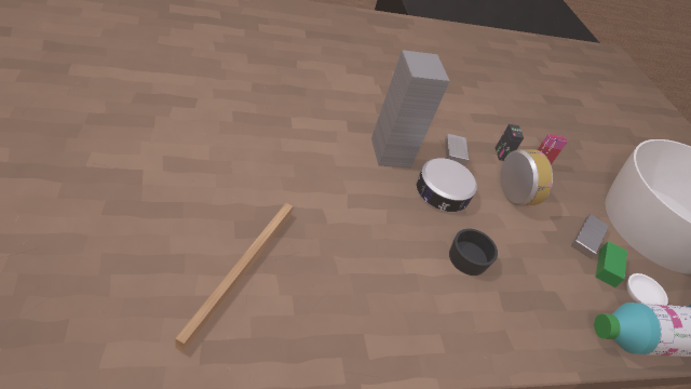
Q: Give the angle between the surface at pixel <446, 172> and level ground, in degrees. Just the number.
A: 0
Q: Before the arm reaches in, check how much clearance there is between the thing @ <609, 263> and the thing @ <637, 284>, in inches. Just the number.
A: 0.4
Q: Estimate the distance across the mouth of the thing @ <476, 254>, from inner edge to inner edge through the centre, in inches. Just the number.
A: 2.1
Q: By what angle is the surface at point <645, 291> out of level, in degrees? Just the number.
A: 1
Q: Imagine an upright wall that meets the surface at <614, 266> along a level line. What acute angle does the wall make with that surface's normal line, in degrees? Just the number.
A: 1
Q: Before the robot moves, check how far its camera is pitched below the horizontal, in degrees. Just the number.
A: 45
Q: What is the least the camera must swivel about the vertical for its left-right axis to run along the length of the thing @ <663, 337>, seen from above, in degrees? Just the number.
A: 4
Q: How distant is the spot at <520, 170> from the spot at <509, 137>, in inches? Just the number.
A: 3.8
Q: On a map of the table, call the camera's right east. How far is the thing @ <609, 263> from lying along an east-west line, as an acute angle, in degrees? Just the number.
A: 63
